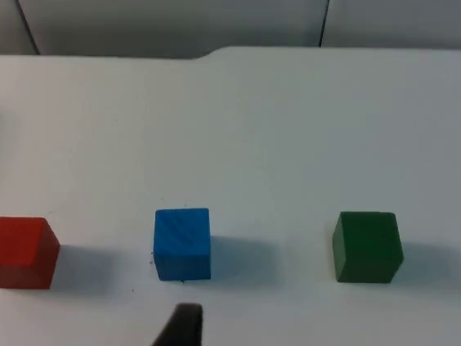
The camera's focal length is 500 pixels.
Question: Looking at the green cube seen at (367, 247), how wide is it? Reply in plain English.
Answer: To fit around the green cube seen at (367, 247), the fingers should spread 6.6 centimeters.

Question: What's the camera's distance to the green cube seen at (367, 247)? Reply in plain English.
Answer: In this image, the depth of the green cube seen at (367, 247) is roughly 43.6 centimeters.

